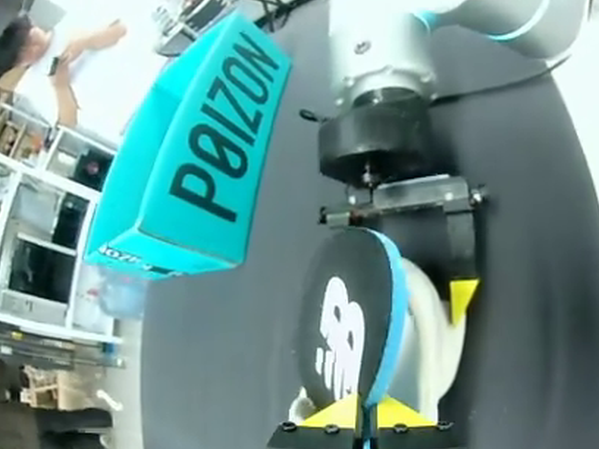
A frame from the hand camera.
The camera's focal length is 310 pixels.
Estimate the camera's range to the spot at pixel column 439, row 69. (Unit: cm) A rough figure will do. 33 cm
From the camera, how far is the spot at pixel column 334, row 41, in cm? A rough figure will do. 25 cm
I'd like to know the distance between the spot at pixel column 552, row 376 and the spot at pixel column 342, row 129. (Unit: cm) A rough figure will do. 24 cm
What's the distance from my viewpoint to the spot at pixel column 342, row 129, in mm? 186 mm
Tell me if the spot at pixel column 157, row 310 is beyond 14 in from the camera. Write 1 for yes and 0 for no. 1
